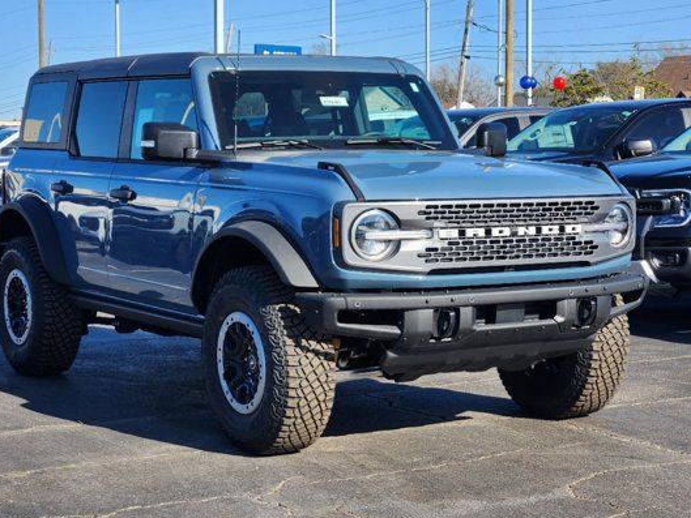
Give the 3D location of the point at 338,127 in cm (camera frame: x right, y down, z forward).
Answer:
(-4, -72, 763)

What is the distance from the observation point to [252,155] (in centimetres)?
710

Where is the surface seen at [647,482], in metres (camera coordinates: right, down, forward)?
(1.31, 0.97, 6.06)

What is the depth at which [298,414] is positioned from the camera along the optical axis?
6293 mm

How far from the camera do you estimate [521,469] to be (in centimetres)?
632

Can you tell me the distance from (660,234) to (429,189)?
4.53 metres

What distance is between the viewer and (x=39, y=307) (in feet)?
28.1

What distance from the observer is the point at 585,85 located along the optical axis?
1603 inches

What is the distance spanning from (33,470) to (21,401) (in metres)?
1.84

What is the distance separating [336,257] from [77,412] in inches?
93.9

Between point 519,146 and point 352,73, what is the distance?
6.13m

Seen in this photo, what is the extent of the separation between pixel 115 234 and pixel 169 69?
97cm

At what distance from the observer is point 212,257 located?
6.99 meters

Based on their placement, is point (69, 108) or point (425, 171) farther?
point (69, 108)

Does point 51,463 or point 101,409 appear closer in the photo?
point 51,463

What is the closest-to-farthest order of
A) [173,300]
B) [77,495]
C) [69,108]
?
[77,495] < [173,300] < [69,108]

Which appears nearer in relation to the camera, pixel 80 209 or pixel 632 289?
pixel 632 289

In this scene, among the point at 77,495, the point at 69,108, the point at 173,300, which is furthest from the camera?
the point at 69,108

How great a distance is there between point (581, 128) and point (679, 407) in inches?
237

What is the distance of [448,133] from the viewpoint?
26.3 feet

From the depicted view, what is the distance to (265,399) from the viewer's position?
6.32m

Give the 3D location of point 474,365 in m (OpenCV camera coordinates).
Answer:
(0.60, 0.50, 6.49)

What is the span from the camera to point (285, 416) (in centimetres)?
627
